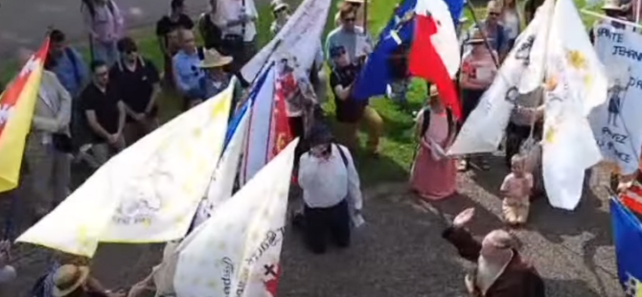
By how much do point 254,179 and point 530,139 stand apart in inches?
173

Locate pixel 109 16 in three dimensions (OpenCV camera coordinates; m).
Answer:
(-2.27, -1.42, 14.31)

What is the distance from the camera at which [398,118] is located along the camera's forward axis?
1432 centimetres

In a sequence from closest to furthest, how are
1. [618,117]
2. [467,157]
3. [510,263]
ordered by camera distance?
[510,263] → [618,117] → [467,157]

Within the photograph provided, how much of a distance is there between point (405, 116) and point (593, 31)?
3.05 m

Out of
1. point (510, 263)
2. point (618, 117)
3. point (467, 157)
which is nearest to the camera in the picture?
point (510, 263)

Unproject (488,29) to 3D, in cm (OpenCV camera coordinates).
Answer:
(171, -122, 1353)

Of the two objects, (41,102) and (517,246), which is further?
(41,102)

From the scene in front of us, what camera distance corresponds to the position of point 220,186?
9326 millimetres

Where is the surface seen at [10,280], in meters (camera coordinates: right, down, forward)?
(-2.46, 1.04, 10.57)

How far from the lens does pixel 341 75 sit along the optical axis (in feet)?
43.4

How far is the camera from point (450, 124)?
41.5ft

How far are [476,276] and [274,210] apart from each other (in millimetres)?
1682

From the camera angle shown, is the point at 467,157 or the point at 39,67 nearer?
the point at 39,67

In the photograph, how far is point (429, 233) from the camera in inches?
472

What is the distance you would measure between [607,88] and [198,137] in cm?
358

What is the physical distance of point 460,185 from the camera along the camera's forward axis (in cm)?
1288

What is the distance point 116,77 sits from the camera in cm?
1248

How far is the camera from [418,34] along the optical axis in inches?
457

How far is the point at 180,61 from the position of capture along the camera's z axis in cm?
1314

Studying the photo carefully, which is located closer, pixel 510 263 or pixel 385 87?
pixel 510 263

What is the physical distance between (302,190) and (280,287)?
115 cm

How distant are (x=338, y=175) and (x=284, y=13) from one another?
327 cm
